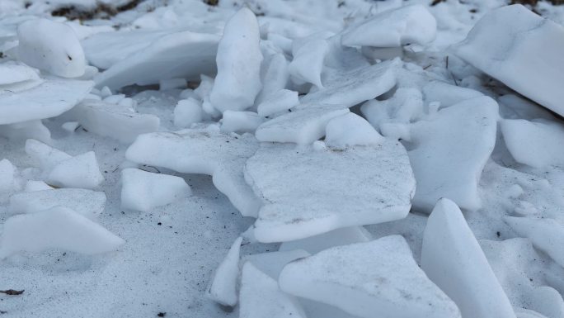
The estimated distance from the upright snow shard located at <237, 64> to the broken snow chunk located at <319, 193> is 0.51 meters.
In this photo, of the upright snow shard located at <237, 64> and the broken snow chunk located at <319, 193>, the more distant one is the upright snow shard.
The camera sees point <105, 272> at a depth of 1.34 meters.
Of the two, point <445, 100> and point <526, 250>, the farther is point <445, 100>.
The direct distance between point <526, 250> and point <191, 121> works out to 0.74 meters.
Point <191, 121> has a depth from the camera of 1.78 meters.
